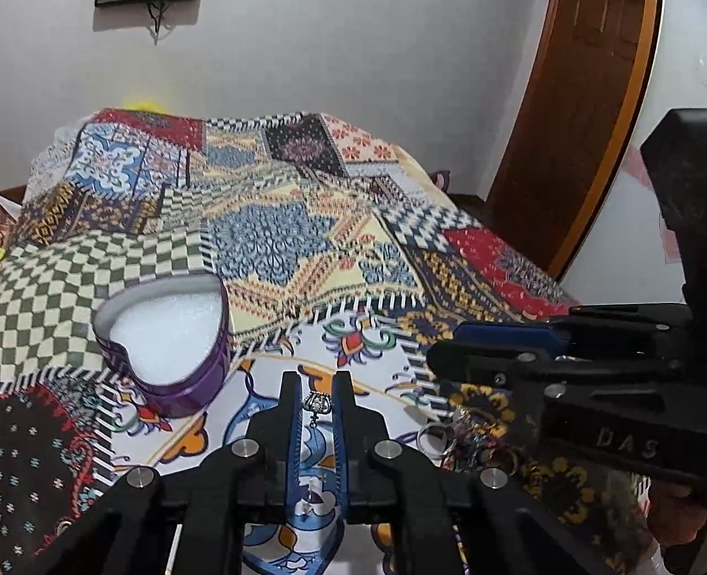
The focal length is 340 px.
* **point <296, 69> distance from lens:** 1218 millimetres
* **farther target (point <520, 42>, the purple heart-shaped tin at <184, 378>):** Point <520, 42>
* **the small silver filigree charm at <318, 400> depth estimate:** 174 millimetres
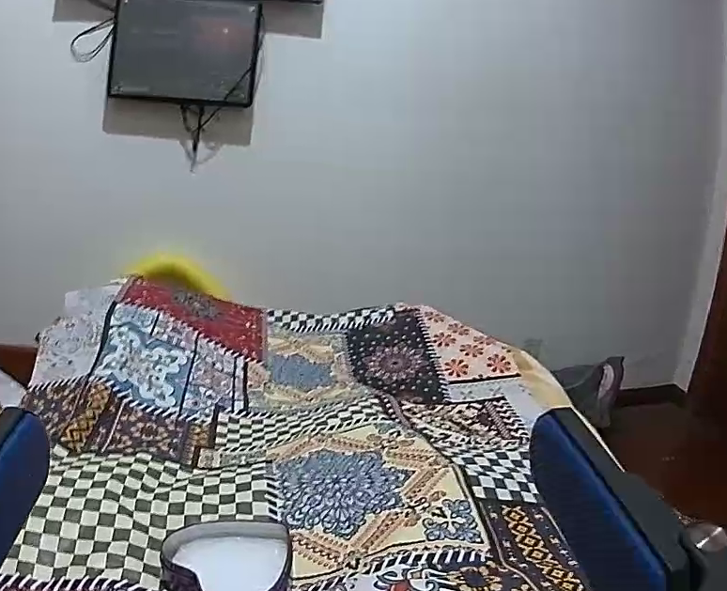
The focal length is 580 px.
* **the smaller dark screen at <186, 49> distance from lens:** 1346 millimetres
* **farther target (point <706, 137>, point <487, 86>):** Point <706, 137>
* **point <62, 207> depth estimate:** 1439 millimetres
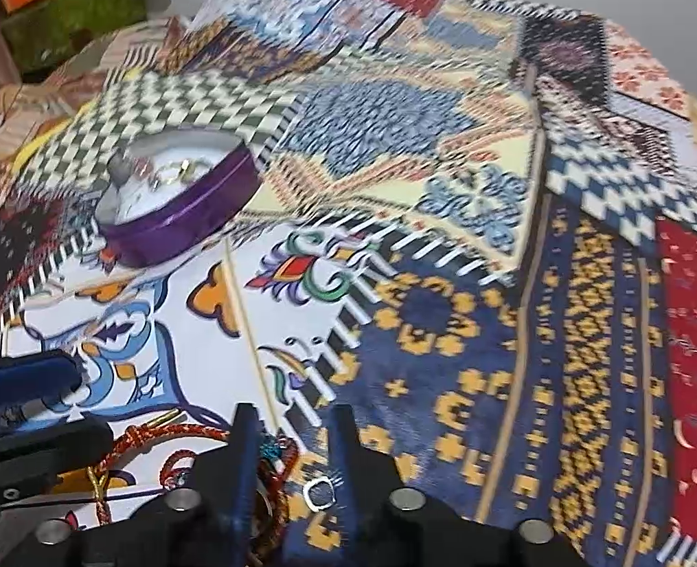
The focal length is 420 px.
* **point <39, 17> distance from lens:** 977 millimetres
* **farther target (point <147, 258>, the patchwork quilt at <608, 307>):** Point <147, 258>
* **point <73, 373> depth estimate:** 130 millimetres
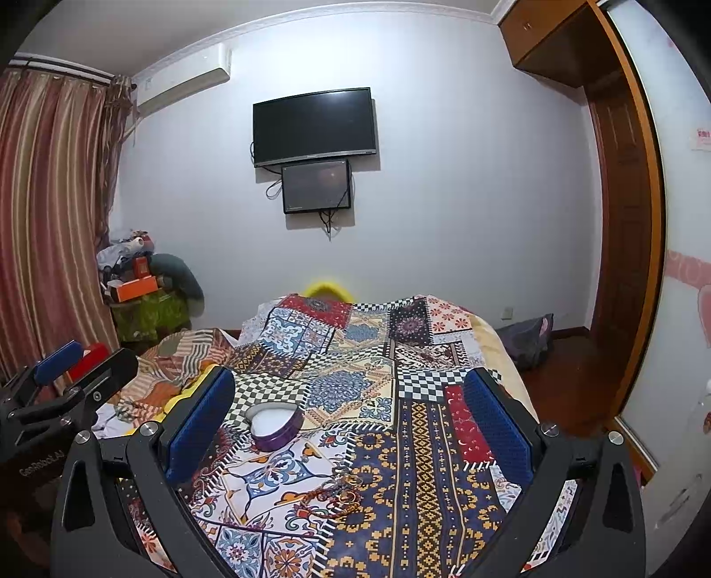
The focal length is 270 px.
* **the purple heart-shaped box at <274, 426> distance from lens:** 408 millimetres
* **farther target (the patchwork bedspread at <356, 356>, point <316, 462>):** The patchwork bedspread at <356, 356>
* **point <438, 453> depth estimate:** 309 millimetres
